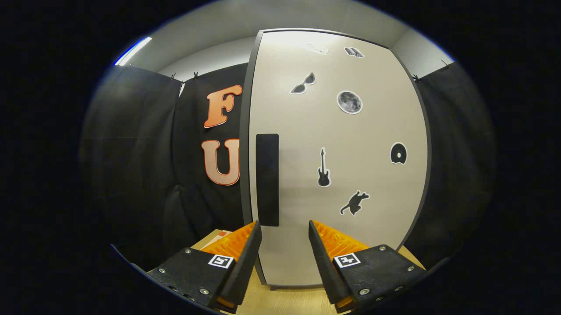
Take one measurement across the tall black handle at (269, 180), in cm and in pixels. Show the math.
Actual size ~ 3.2 cm
Edge pixels: (256, 180), (278, 180)
Size in the image = 278 - 256 = 22 px
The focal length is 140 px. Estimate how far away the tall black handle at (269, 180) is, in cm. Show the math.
Distance from the camera = focal length * actual size / size in the image = 140 * 3.2 / 22 = 20.4 cm
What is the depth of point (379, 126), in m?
0.18
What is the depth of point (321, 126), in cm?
19.6
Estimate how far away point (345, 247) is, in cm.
8.4
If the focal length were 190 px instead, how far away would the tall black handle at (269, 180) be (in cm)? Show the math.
Distance from the camera = focal length * actual size / size in the image = 190 * 3.2 / 22 = 27.6 cm
